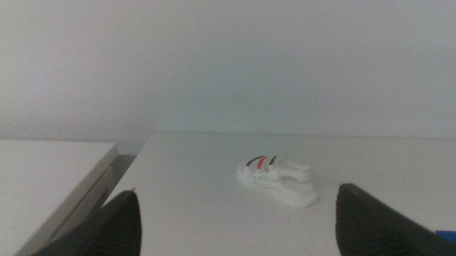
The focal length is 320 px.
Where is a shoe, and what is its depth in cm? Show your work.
Location: (278, 180)
Endpoints: (246, 163), (316, 193)
Apparent size = √((316 - 246)² + (193 - 163)²) = 76 px
Real size ≈ 11.8 cm
Distance from the camera = focal length × real size / apparent size = 320 × 11.8 / 76 = 49.7 cm
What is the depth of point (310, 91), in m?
0.632
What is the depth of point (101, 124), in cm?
70.1
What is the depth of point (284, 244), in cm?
39.3
